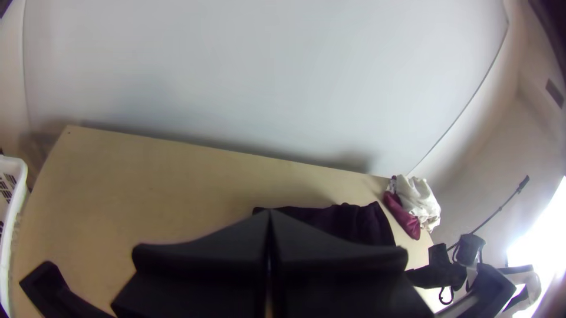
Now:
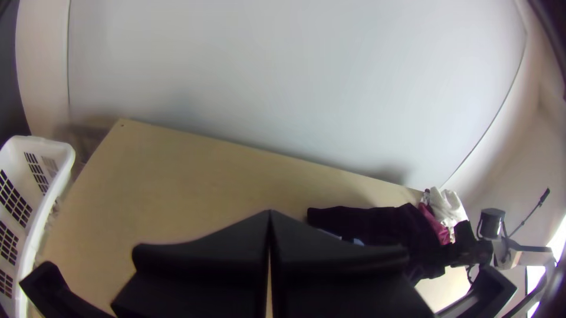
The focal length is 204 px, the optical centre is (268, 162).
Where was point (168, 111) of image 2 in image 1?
[115, 112]
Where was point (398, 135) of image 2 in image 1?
[359, 122]
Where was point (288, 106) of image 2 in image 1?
[233, 97]
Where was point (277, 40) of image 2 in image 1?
[217, 29]
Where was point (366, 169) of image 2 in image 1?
[326, 158]
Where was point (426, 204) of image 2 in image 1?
[393, 193]
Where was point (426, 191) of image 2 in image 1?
[393, 178]
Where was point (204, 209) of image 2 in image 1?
[142, 217]
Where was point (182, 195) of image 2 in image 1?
[121, 203]
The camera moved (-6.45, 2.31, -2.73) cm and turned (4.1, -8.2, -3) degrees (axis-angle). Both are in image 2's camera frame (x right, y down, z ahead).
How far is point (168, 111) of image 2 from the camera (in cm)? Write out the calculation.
In image 1: (115, 112)
Lens distortion: too large to triangulate
Estimated depth ≈ 53.7 cm
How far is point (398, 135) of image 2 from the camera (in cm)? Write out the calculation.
In image 1: (359, 122)
Lens distortion: too large to triangulate
Estimated depth ≈ 63.8 cm
